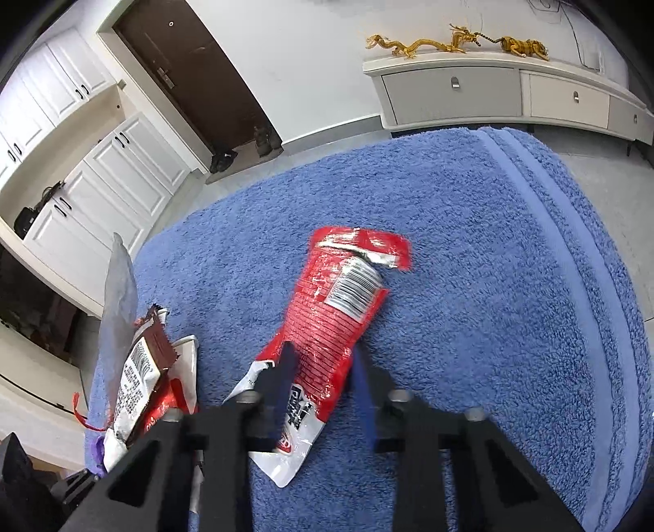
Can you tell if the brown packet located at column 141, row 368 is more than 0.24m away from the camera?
No
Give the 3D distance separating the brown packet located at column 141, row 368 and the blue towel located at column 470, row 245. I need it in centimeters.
I'd say 20.7cm.
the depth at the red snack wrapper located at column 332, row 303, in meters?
Somewhere near 0.120m.
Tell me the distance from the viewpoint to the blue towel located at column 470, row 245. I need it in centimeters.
Somewhere near 12.5cm.
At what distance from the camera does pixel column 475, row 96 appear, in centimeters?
62.8cm, roughly.
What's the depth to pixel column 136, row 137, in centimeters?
About 135.6cm from the camera.
